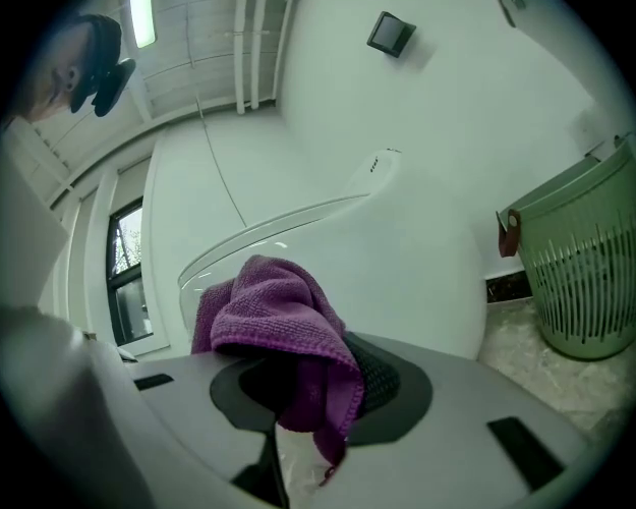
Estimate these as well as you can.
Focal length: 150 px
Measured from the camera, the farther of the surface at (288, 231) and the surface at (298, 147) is the surface at (298, 147).
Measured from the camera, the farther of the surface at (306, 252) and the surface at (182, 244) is the surface at (182, 244).
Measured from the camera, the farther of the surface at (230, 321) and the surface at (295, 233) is the surface at (295, 233).
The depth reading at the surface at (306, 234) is 16.5 cm.
